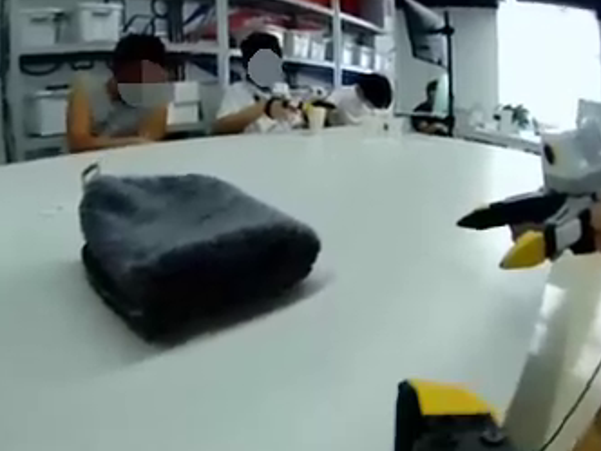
- Measure the point at (241, 211) to the point at (495, 73), straight line.
A: 3090 millimeters B: 6348 millimeters
- B
- What's the distance from my viewpoint to the point at (283, 419)?
A: 536 millimeters B: 124 millimeters C: 328 millimeters D: 201 millimeters
- D
- At what distance from the camera does the point at (201, 220) appear?
A: 318 millimeters B: 627 millimeters
- A
- please estimate depth for the point at (469, 236)
A: 513 millimeters B: 1091 millimeters
- A
- Tell me how far into the scene the point at (413, 156) sits, measured from the camera.
A: 1228 millimeters B: 652 millimeters
- A
- What's the z-distance of the point at (210, 374) from the camera?
A: 110 millimeters B: 232 millimeters C: 491 millimeters
- B
- How far off is the point at (413, 156) from the point at (283, 419)?
A: 361 millimeters B: 644 millimeters C: 1148 millimeters
- C
